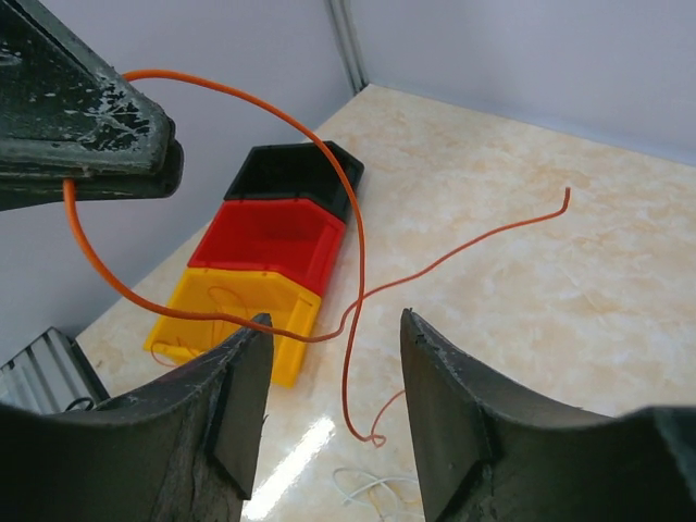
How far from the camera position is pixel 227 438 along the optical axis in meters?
0.087

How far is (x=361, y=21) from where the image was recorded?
78.2cm

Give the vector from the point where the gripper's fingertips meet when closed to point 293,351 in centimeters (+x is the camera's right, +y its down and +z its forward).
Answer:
(-5.9, 7.9, 33.8)

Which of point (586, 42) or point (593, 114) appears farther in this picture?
point (593, 114)

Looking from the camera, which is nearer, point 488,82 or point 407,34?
point 488,82

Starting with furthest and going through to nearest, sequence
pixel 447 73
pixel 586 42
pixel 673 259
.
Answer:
pixel 447 73
pixel 586 42
pixel 673 259

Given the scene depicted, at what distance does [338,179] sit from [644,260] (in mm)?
409

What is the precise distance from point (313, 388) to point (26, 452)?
1.560 feet

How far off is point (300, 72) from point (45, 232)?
507mm

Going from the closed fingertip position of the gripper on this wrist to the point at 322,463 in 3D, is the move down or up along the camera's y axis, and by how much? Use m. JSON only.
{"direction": "down", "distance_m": 0.186}

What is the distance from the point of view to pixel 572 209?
0.545 metres

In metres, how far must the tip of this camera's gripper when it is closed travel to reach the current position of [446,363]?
0.058

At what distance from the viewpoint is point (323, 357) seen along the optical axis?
51.5 centimetres

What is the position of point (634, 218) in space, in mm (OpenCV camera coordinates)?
(349, -57, 513)

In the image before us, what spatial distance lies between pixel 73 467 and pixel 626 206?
2.033 ft

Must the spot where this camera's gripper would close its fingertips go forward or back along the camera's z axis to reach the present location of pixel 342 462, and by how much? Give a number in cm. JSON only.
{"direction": "forward", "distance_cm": 28.6}

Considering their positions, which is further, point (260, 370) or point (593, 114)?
point (593, 114)

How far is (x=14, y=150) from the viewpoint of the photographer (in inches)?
3.03

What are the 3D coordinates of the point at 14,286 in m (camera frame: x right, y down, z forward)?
(-0.488, 0.032, 0.616)

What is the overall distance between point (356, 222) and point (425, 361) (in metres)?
0.540

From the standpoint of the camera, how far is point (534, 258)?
0.518 meters

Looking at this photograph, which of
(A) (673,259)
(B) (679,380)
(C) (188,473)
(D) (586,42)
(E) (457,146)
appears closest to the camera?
(C) (188,473)

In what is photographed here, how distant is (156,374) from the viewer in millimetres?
567

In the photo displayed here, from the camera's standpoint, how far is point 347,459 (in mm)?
436

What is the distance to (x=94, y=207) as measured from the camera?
0.644 metres

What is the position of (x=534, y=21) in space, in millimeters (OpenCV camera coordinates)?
(250, -327, 565)

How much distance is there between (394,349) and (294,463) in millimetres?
164
